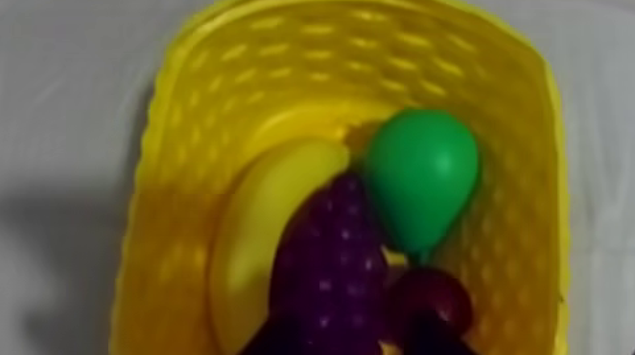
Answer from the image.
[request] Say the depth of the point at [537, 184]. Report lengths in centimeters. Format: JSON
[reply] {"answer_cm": 24.1}
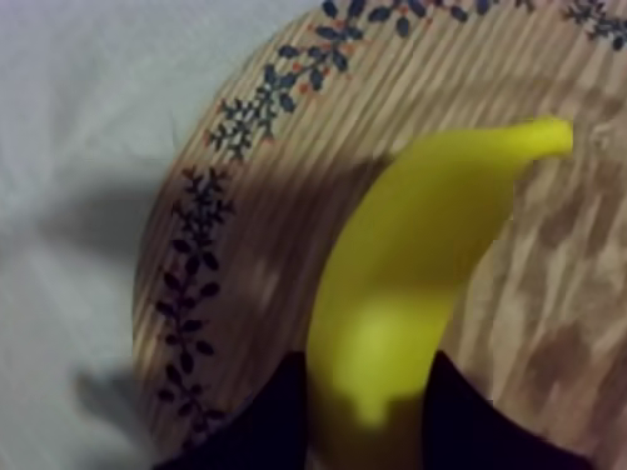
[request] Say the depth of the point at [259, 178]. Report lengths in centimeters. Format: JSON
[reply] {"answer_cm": 18.2}
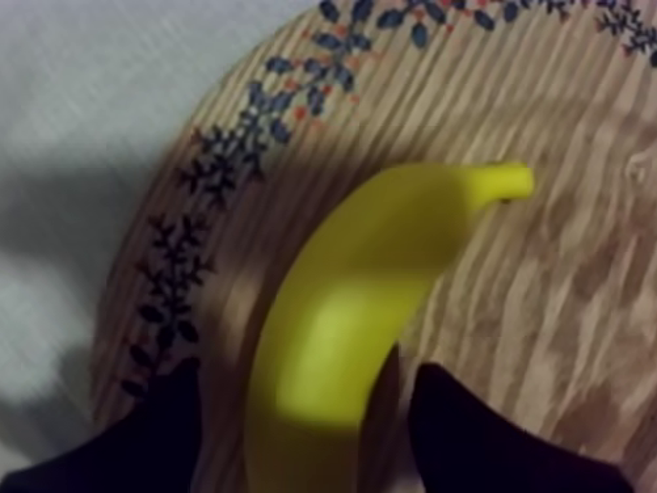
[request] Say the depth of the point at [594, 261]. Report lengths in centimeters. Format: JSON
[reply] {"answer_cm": 16.6}
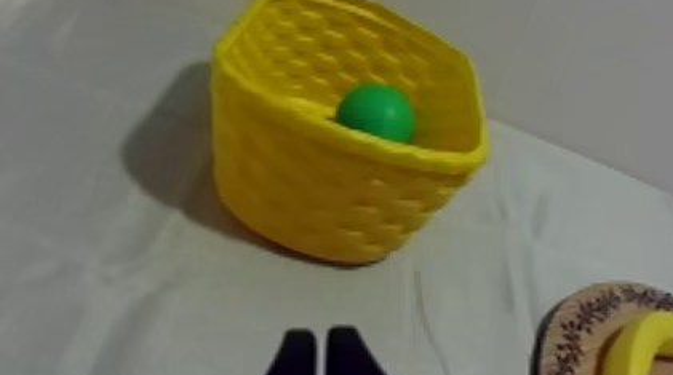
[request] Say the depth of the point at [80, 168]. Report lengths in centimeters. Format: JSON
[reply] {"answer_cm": 42.6}
